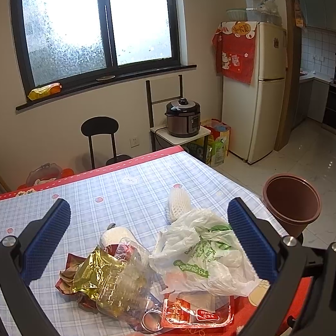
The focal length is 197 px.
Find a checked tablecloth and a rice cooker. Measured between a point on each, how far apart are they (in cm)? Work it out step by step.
Checked tablecloth: pixel (117, 183), depth ≈ 70.5 cm
Rice cooker: pixel (183, 118), depth ≈ 146.0 cm
Gap across the image ≈ 50.3 cm
Depth gap = 146.0 - 70.5 = 75.5 cm
Total distance = sqrt(gap across the image^2 + depth gap^2) = sqrt(50.3^2 + 75.5^2) = 90.7 cm
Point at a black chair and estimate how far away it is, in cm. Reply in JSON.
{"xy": [99, 126], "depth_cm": 120.9}
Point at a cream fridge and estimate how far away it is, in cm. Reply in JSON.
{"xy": [254, 91], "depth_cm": 149.8}
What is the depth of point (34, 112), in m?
1.234
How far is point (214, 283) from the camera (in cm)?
27.3
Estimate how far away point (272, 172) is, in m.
1.682
